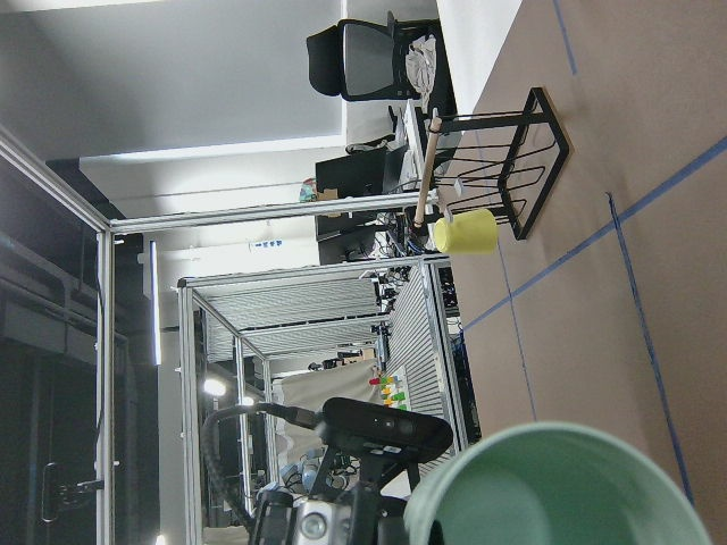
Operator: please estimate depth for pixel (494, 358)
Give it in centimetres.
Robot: 115.6
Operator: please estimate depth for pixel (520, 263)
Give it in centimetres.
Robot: 94.1
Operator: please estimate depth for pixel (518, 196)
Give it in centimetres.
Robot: 90.9
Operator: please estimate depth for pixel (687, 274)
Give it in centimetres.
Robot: 51.4
